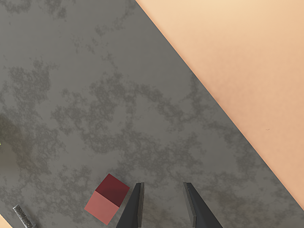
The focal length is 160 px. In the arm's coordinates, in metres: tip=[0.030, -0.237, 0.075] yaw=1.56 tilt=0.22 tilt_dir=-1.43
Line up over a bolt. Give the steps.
Bolt: at (23, 217)
Going straight down, the gripper lands at: (166, 176)
Error right in the image ≈ -0.164 m
Error up in the image ≈ -0.072 m
Image right, in the arm's axes = (cos(yaw), sin(yaw)) = (cos(1.56), sin(1.56)) = (0.011, 1.000)
Image up, in the arm's axes = (-sin(yaw), cos(yaw)) = (-1.000, 0.011)
Move = error right × image right + error up × image up = -0.164 × (0.011, 1.000) + (-0.072) × (-1.000, 0.011) = (0.070, -0.165) m
Target = tip + move = (0.030, -0.237) + (0.070, -0.165) = (0.100, -0.402) m
Distance to move = √(0.070² + (-0.165)²) = 0.179 m
Already lined up (within 0.02 m)? 0.179 ≥ 0.02, so no
